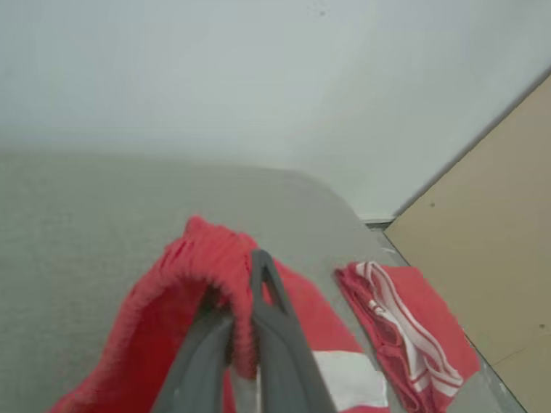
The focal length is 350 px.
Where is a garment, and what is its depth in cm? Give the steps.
Position in the image: (426, 354)
Endpoints: (372, 262), (452, 400)
Apparent size = √((452 − 372)² + (400 − 262)²) = 160 px
Physical size ≈ 15.6 cm
Distance = focal length × physical size ÷ apparent size = 350 × 15.6 ÷ 160 = 34.1 cm
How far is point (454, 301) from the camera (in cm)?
118.9
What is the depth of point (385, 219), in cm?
131.2
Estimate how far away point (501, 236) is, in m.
1.081
